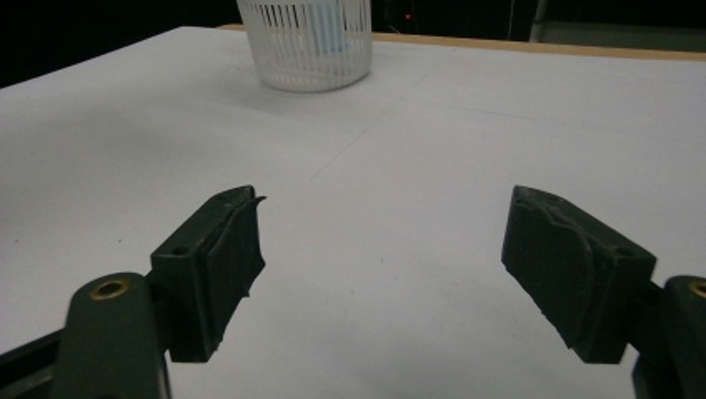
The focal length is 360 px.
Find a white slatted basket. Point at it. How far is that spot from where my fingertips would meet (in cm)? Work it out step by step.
Where the fingertips would meet: at (380, 227), depth ≈ 11.2 cm
White slatted basket: at (310, 35), depth ≈ 31.0 cm
Forward = object depth − fingertip depth = 31.0 − 11.2 = 19.8 cm
Right of the fingertips ≈ -4.4 cm
Down from the fingertips ≈ -15.0 cm
Straight-line distance = √(forward² + right² + down²) = √(19.8² + (-4.4)² + (-15.0)²) = 25.2 cm
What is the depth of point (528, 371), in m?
0.134
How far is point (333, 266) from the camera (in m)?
0.182
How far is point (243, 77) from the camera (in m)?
0.408
